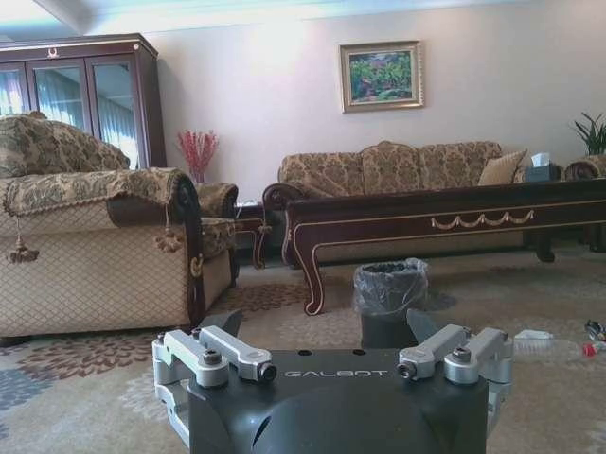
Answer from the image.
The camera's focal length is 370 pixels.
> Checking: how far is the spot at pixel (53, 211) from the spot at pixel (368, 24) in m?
Around 3.31 m
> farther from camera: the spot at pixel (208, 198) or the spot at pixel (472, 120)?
The spot at pixel (472, 120)
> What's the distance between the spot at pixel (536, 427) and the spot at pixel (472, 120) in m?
Around 3.42 m
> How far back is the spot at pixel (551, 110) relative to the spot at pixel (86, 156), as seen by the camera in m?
Around 1.78 m
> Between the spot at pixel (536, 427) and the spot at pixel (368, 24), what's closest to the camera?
The spot at pixel (536, 427)
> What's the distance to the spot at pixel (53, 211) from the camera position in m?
Around 1.28 m
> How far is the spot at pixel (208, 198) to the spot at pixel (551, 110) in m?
Around 3.44 m
